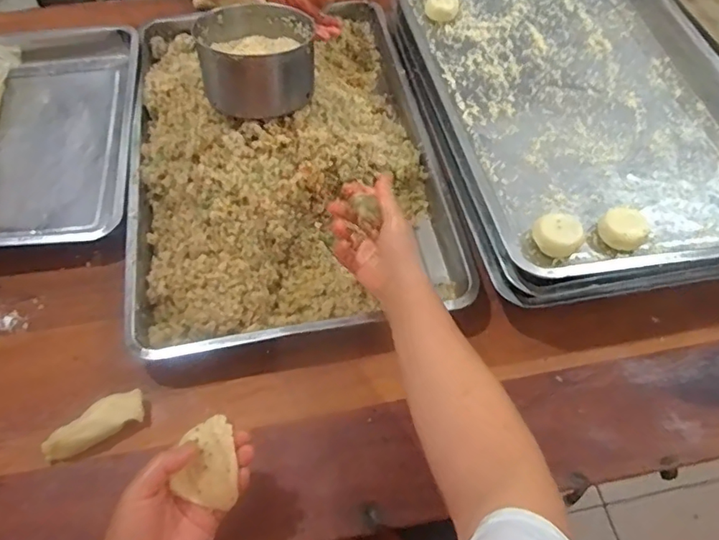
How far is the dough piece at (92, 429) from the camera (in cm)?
53.0
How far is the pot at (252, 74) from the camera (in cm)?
63.7
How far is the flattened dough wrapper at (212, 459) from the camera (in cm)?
44.3
